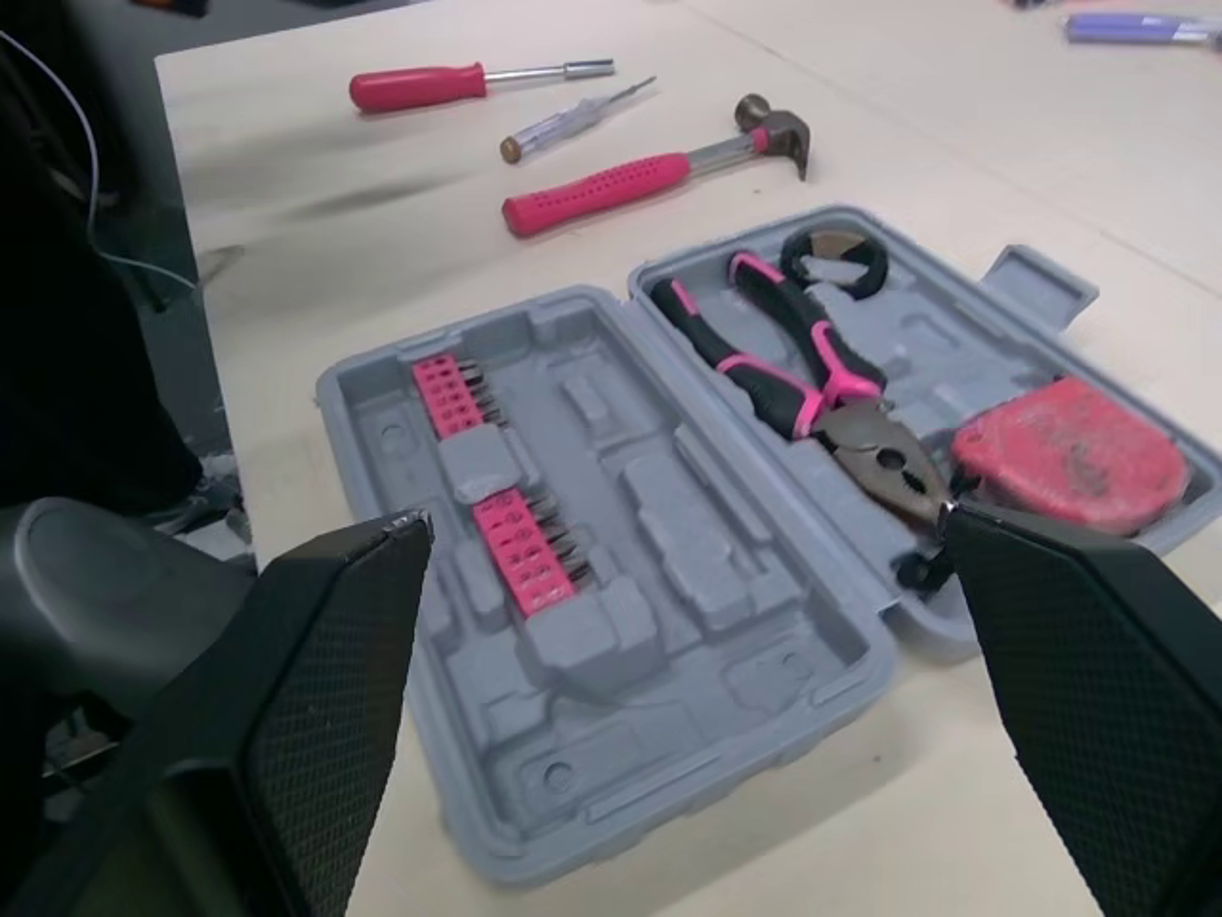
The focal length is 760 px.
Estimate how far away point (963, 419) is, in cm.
25.7
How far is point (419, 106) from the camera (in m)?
0.49
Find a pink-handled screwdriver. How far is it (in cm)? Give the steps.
Position in the image: (392, 90)
Endpoints: (350, 95), (614, 68)
Apparent size = √((614 - 350)² + (95 - 68)²) = 265 px
Physical size ≈ 17.9 cm
Distance = focal length × physical size / apparent size = 760 × 17.9 / 265 = 51.3 cm
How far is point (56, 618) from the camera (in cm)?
31.5
